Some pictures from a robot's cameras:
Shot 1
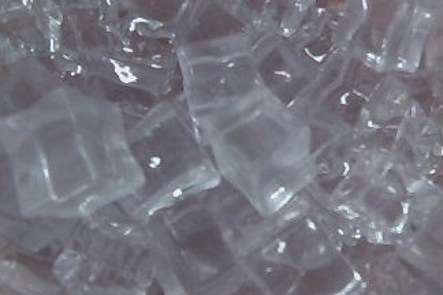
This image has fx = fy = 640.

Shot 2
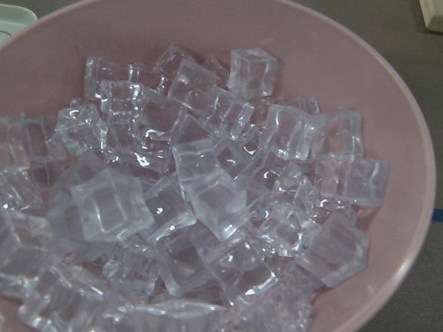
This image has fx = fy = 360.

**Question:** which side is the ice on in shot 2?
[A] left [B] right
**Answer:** [A]

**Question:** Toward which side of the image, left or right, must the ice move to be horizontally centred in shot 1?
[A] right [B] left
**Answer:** [A]

